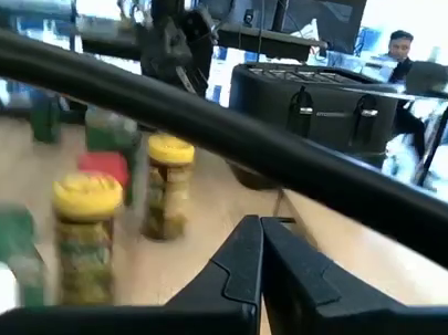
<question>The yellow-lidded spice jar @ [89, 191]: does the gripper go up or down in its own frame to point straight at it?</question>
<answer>down</answer>
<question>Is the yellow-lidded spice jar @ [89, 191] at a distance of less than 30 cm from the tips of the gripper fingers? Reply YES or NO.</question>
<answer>YES</answer>
